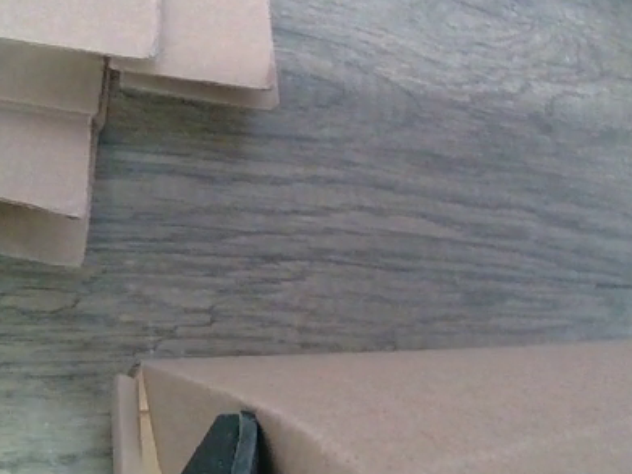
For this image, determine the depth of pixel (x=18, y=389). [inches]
Pixel (x=18, y=389) sits about 7.3 in away.
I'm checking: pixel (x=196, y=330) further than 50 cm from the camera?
no
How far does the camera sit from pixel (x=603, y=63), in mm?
Roughly 337 mm from the viewpoint.
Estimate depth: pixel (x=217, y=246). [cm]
Estimated at 22.3 cm.
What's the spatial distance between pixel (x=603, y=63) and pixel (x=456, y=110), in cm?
approx 10.6 cm
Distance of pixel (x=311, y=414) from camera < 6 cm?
no
